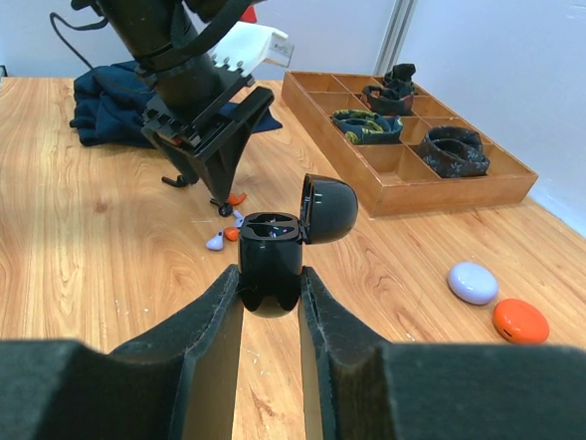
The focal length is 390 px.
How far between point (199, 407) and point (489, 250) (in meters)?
0.474

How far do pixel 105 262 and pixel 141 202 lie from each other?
9.1 cm

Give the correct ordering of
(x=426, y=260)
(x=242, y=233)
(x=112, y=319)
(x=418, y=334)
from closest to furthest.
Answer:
(x=242, y=233)
(x=112, y=319)
(x=418, y=334)
(x=426, y=260)

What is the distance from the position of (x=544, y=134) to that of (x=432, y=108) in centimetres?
18.5

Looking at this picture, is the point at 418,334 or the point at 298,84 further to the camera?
the point at 298,84

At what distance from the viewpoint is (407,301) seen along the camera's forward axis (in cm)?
38.0

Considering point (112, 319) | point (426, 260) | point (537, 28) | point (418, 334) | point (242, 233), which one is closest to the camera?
point (242, 233)

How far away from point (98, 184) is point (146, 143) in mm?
92

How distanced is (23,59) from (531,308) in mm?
780

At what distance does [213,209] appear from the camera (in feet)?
1.417

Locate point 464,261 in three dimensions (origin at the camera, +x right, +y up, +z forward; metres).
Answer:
(0.182, -0.044, 0.412)

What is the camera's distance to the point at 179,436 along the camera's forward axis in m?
0.063

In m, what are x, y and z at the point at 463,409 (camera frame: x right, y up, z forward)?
(0.014, -0.015, 0.031)

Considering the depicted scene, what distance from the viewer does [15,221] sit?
14.36 inches

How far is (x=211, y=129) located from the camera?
0.341m

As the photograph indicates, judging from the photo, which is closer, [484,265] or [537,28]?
[484,265]

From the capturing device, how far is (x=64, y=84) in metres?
0.600

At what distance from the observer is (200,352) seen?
7.2 cm

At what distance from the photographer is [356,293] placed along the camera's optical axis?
0.376 m

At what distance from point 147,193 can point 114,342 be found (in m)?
0.190

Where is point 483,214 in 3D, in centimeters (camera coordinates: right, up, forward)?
(25.9, 0.8, 52.8)

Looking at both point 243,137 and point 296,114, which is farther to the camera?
point 296,114

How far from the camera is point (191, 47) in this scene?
0.295 metres
